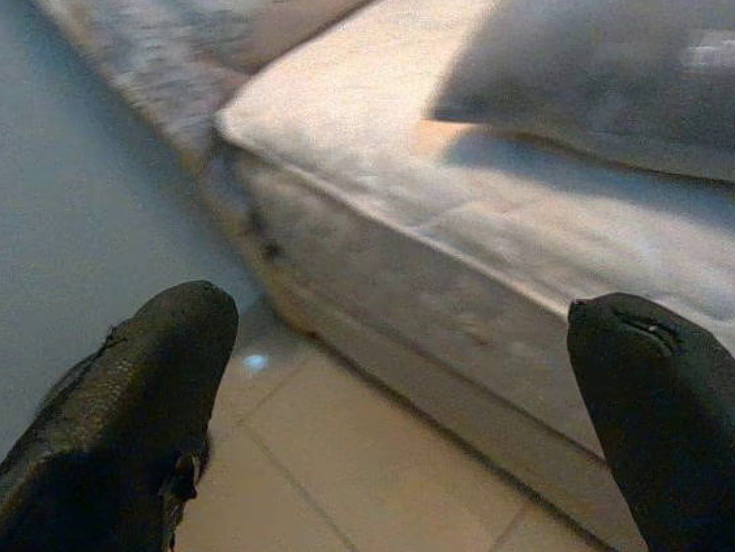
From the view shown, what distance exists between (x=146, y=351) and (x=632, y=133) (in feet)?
1.229

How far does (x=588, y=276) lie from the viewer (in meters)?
0.438

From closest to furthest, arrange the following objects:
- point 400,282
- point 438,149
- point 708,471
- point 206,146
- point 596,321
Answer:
point 708,471 < point 596,321 < point 438,149 < point 400,282 < point 206,146

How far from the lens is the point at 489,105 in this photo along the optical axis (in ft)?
1.495

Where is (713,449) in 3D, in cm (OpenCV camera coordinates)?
(4.2, 2.1, 6.5)

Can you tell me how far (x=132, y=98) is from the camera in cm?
79.9

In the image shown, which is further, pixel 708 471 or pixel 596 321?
pixel 596 321

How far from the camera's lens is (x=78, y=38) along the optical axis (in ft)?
2.475

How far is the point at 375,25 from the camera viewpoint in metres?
0.887

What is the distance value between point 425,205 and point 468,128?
0.090 metres

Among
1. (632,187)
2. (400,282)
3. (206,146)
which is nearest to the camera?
(632,187)

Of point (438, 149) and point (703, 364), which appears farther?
point (438, 149)

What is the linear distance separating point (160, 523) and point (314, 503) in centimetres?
95.8

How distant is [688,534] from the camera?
6.9 centimetres

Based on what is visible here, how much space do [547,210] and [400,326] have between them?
366mm

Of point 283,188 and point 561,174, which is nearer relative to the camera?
point 561,174

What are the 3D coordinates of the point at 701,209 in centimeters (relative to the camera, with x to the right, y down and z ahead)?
(23.7, -4.7, 37.9)

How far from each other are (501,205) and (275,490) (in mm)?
738

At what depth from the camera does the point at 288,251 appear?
97.5 centimetres

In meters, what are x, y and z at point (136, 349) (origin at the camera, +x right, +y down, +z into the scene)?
(-0.032, 0.010, 0.073)

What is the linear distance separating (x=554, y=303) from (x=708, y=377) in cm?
41.8

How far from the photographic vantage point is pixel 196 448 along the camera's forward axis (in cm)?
8.1

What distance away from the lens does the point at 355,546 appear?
0.883 meters
